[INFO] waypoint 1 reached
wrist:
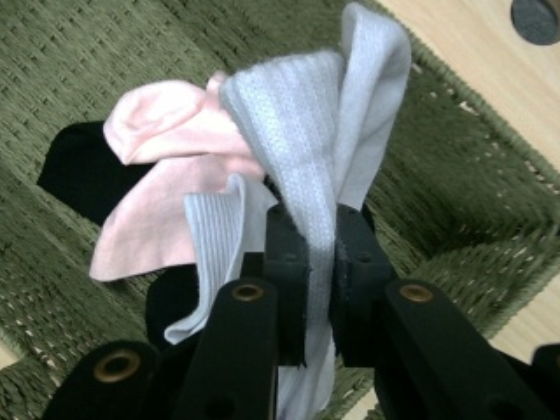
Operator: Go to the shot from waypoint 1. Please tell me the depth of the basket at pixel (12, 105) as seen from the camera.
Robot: That's 28.3 cm.
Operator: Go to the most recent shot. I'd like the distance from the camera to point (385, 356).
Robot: 7.4 cm from the camera.
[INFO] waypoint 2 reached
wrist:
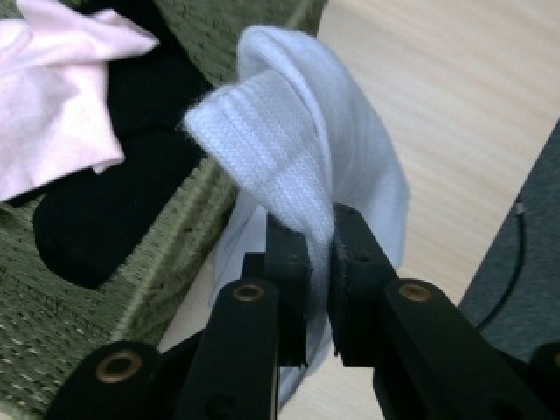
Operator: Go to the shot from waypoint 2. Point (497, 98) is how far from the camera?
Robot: It's 29.4 cm away.
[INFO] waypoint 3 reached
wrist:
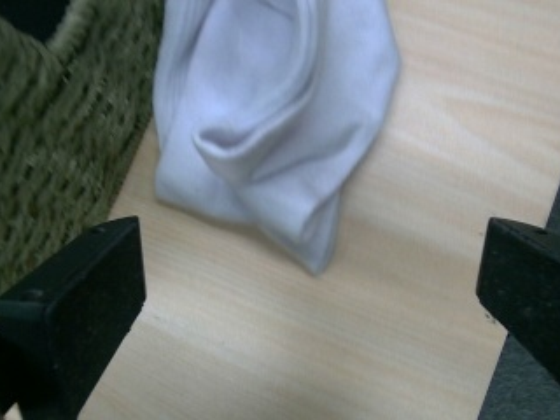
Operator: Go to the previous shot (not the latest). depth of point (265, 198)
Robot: About 8.1 cm from the camera.
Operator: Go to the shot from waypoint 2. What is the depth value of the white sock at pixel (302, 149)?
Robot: The depth is 8.2 cm.
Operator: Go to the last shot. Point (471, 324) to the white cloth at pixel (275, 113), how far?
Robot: They're about 12.7 cm apart.
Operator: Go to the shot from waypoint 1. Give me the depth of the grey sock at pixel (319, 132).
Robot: The depth is 9.6 cm.
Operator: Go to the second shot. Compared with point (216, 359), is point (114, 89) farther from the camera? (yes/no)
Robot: Yes.
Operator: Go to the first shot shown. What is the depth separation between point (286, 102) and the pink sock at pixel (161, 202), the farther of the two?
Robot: 15.6 cm.
